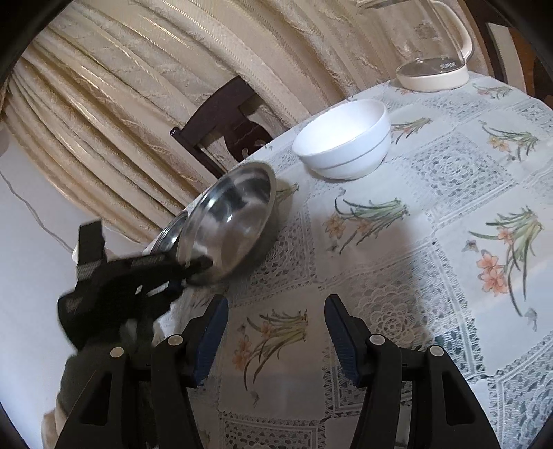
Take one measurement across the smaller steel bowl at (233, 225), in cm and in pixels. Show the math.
Physical size ≈ 15.0 cm
Opposite edges: (192, 283), (273, 171)
Size in the image = sqrt((273 - 192)^2 + (283 - 171)^2) = 138 px
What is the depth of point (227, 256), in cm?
26.9
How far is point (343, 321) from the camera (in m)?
0.09
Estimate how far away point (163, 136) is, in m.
0.66
